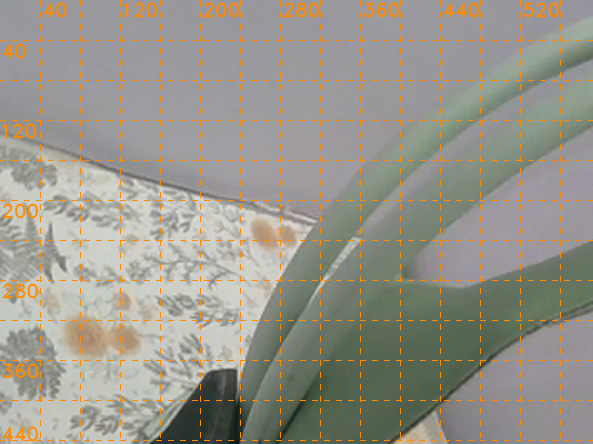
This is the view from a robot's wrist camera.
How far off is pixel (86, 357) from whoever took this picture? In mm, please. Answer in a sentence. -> The depth at pixel (86, 357) is 636 mm.
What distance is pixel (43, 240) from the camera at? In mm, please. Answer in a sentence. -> The camera is separated from pixel (43, 240) by 663 mm.
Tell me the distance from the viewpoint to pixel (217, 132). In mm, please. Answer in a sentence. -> Pixel (217, 132) sits 781 mm from the camera.
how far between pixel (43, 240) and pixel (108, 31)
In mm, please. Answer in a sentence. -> The real-world distance between pixel (43, 240) and pixel (108, 31) is approximately 188 mm.
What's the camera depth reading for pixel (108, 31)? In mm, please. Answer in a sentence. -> Seen from the camera, pixel (108, 31) lies at a depth of 636 mm.
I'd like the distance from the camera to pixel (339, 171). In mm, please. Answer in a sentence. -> Pixel (339, 171) has a depth from the camera of 895 mm.
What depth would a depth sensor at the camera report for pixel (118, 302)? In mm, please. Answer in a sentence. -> The distance between the lens and pixel (118, 302) is 690 mm.
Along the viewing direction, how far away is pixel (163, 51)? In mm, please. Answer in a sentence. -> Pixel (163, 51) has a depth from the camera of 669 mm.
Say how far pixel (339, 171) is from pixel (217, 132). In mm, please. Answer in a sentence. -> The direct distance between pixel (339, 171) and pixel (217, 132) works out to 176 mm.
